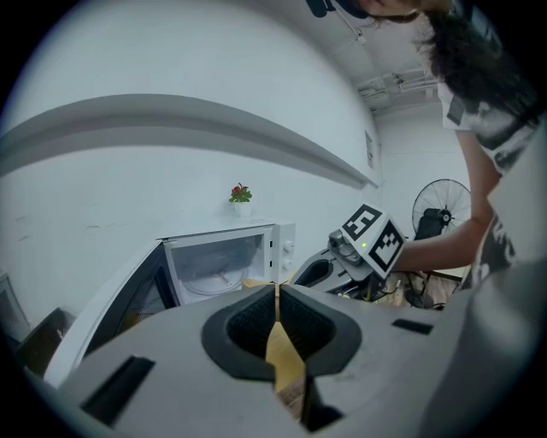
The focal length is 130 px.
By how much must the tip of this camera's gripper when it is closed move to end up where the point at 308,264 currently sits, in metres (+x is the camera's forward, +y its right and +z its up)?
(0.108, 0.051, -0.028)

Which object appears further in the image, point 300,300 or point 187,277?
point 187,277

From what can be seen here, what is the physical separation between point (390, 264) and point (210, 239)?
377mm

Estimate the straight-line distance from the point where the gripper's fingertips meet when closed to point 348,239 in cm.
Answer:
11.3

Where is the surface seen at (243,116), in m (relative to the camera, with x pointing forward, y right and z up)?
(0.521, -0.155, 0.498)

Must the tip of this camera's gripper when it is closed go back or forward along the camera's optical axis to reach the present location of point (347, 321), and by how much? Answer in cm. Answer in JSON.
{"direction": "back", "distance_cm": 6.4}

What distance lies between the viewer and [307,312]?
0.228ft

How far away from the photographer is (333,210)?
129.0 cm

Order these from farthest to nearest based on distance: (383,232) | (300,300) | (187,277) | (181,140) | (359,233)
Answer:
(181,140), (187,277), (359,233), (383,232), (300,300)

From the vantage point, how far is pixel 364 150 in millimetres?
1446

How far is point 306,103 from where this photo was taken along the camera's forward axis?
0.72 meters

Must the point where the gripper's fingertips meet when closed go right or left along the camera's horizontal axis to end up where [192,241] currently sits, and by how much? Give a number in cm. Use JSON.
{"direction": "left", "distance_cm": 21.8}

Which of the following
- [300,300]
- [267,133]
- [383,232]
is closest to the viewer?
[300,300]

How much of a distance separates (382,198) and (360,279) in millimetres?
2802

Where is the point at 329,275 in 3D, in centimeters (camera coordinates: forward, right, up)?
(17.5, 8.1, -8.3)

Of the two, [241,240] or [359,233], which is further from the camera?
[241,240]

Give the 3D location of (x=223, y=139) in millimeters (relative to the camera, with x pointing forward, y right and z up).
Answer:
(590, -271, 418)

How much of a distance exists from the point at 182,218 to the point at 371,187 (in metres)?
2.58

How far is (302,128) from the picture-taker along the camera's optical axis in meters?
0.71

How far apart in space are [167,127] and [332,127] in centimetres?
116.4

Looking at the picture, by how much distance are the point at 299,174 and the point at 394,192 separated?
2256 mm

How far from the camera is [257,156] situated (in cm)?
72.1

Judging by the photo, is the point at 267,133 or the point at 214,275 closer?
the point at 214,275

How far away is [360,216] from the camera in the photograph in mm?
171

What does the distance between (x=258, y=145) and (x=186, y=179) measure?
44.9 centimetres

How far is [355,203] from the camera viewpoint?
5.392ft

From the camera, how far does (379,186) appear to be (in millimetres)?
2025
